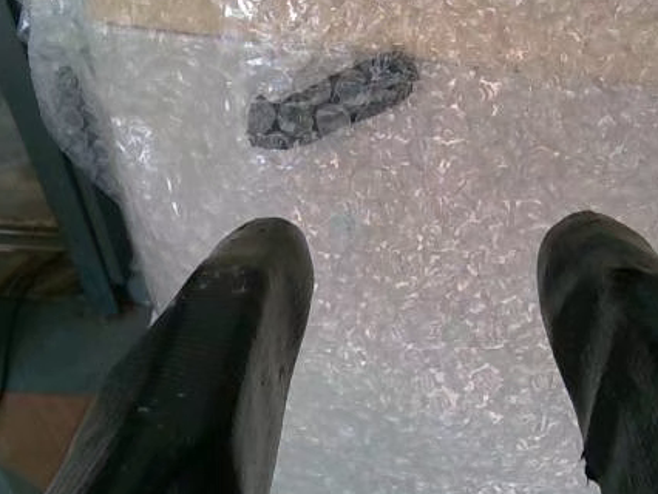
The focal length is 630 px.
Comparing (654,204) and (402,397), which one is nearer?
(654,204)

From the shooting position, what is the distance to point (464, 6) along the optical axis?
0.157 m

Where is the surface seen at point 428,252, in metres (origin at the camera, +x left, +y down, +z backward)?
(-0.033, 0.002, -0.207)

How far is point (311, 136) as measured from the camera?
19.0cm

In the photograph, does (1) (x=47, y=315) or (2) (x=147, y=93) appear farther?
(1) (x=47, y=315)

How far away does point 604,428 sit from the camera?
7.7 cm

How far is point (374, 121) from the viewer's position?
184 mm

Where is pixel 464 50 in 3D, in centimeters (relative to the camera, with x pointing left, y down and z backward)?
(-3.7, -5.3, -16.5)

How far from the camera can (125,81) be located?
7.92 inches

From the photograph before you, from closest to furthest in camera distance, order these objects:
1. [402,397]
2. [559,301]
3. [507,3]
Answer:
[559,301], [507,3], [402,397]

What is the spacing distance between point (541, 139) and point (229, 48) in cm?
9.4

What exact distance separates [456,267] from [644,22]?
0.095 m

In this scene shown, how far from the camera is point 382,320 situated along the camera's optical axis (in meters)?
0.227

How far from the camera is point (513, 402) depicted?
236 millimetres

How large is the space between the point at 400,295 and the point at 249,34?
0.100 metres

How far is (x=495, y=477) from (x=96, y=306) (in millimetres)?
834

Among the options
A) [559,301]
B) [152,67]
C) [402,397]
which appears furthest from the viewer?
[402,397]

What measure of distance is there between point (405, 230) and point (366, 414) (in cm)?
8.8

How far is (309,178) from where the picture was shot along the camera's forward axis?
199mm

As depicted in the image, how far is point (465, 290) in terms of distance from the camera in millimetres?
213

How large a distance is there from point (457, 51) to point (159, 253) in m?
0.137

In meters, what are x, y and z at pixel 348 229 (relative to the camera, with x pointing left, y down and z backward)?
(-0.007, -0.006, -0.208)

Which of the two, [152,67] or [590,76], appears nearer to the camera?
[590,76]
